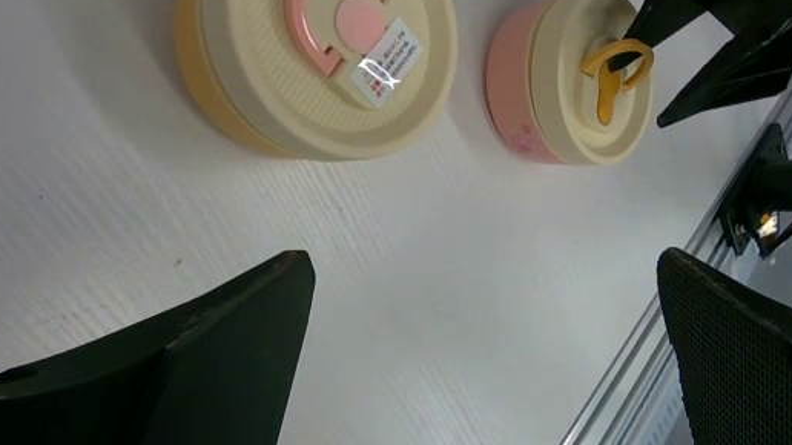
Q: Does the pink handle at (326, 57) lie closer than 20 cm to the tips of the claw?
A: yep
